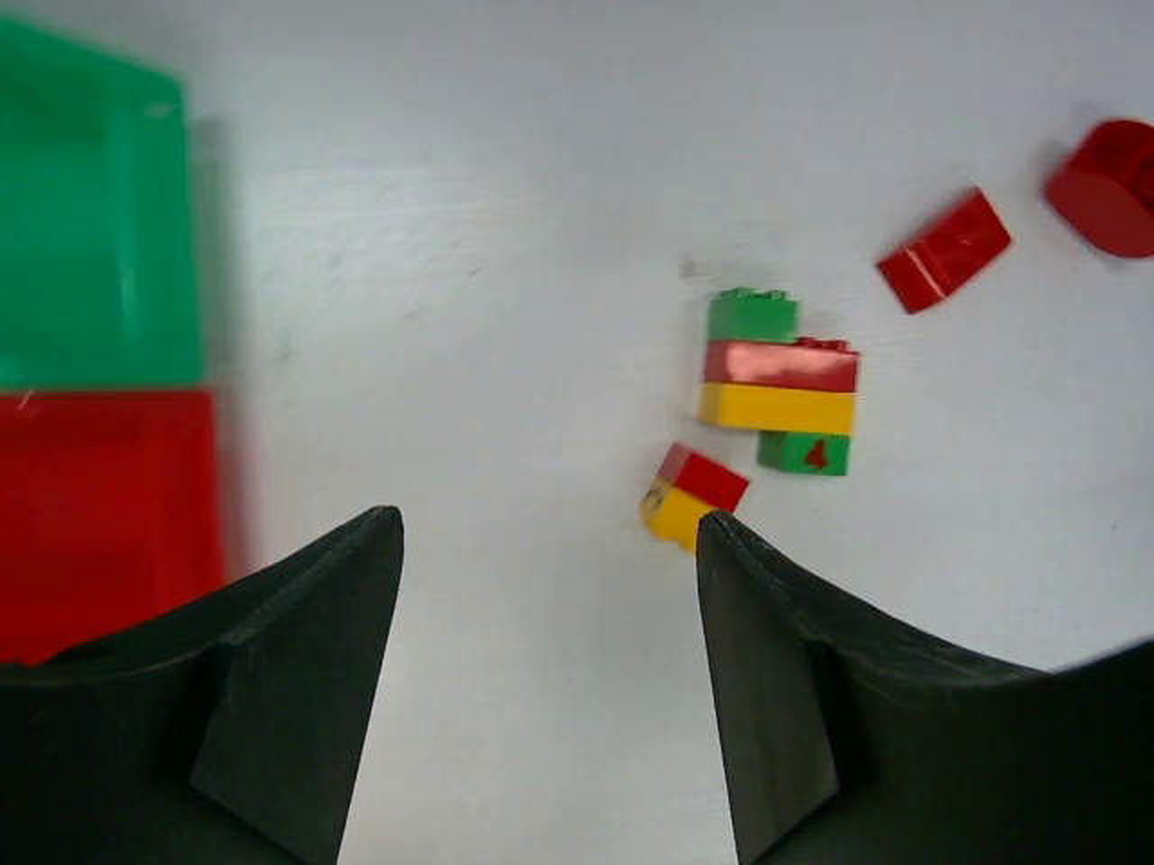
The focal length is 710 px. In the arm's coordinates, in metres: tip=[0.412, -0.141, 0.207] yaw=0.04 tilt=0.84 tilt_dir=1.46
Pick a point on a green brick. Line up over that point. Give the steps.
Green brick: at (743, 314)
Spot straight below the gripper: (495, 456)
Gap right in the picture ≈ 0.106 m
Gap up in the picture ≈ 0.064 m
Picture right, in the arm's axes = (cos(yaw), sin(yaw)) = (cos(0.04), sin(0.04)) = (0.999, 0.040)
Picture up, in the arm's axes = (-sin(yaw), cos(yaw)) = (-0.040, 0.999)
Move = gap right * picture right + gap up * picture up = 0.106 * (0.999, 0.040) + 0.064 * (-0.040, 0.999) = (0.103, 0.068) m
New position = tip + move = (0.412, -0.141) + (0.103, 0.068) = (0.515, -0.073) m
Length of the move = sqrt(0.103^2 + 0.068^2) = 0.123 m
Already lined up (within 0.02 m)? 0.123 >= 0.02, so no
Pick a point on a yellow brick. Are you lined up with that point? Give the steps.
Yellow brick: at (747, 406)
Spot straight below the gripper: (495, 456)
Gap right in the picture ≈ 0.109 m
Gap up in the picture ≈ 0.024 m
Picture right, in the arm's axes = (cos(yaw), sin(yaw)) = (cos(0.04), sin(0.04)) = (0.999, 0.040)
Picture up, in the arm's axes = (-sin(yaw), cos(yaw)) = (-0.040, 0.999)
Move = gap right * picture right + gap up * picture up = 0.109 * (0.999, 0.040) + 0.024 * (-0.040, 0.999) = (0.108, 0.028) m
New position = tip + move = (0.412, -0.141) + (0.108, 0.028) = (0.520, -0.113) m
Length of the move = sqrt(0.108^2 + 0.028^2) = 0.112 m
Lined up (within 0.02 m)? 0.112 >= 0.02, so no
